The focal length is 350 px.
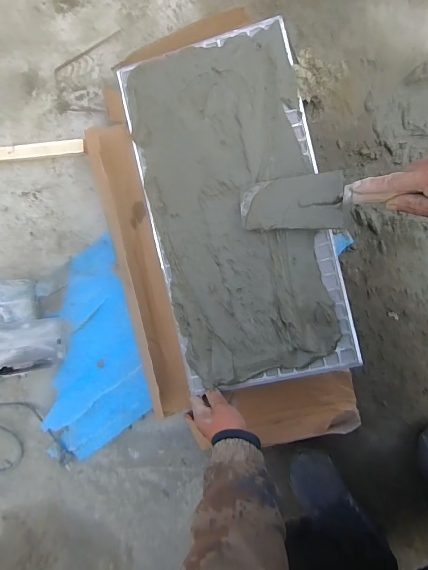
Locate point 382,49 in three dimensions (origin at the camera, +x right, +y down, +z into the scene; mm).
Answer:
(336, -471, 672)

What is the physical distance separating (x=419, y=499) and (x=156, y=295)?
634 millimetres

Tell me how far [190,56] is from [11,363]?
2.234ft

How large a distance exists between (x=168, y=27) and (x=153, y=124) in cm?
31.2

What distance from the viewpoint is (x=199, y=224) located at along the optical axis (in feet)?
1.97

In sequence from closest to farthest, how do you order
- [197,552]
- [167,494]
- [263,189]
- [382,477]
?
[197,552] → [263,189] → [382,477] → [167,494]

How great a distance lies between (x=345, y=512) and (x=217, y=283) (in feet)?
1.63

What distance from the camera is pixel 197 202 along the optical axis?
59.6cm

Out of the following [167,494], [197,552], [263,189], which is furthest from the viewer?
[167,494]

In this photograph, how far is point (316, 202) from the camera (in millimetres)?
525

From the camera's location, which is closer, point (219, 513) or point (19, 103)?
point (219, 513)

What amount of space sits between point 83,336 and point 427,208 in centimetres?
67.8

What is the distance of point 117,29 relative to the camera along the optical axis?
0.75 metres

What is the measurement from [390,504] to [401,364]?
27.2 cm

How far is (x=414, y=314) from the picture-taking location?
2.298 ft

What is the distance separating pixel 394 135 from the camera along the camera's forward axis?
679 mm

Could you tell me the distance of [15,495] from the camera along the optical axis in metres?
0.85

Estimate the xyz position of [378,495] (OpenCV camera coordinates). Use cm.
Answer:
(32.9, 42.0, 71.3)

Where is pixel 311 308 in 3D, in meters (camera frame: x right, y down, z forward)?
(0.162, 0.038, 0.580)

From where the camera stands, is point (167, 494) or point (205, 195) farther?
point (167, 494)

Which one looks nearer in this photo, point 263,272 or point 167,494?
point 263,272

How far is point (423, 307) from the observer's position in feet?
2.29

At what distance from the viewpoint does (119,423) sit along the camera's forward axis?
0.78 m
